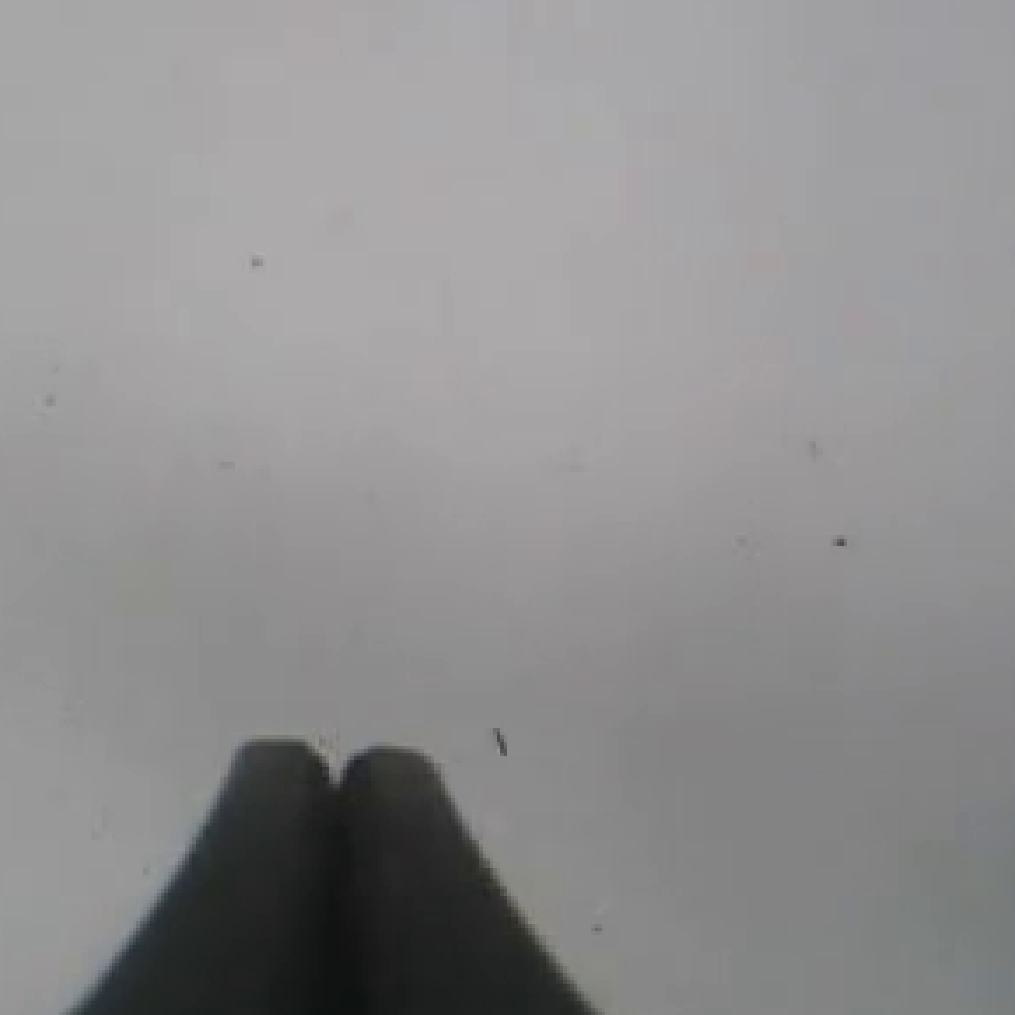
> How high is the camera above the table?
32.5 cm
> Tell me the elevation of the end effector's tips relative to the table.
20.1 cm
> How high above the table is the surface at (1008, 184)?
0.0 cm
